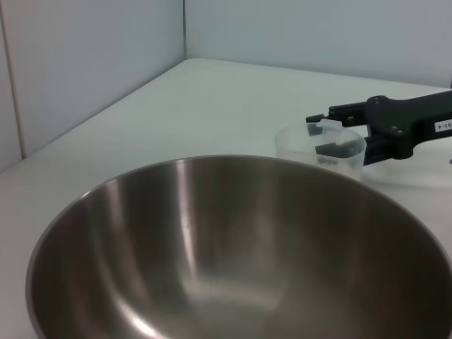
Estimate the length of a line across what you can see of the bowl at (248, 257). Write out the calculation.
True size ~ 22.2 cm
Opposite edges: (36, 247), (442, 247)
Apparent size = 442 - 36 = 406 px
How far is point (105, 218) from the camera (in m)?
0.369
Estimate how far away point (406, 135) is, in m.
0.475
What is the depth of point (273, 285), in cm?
39.1
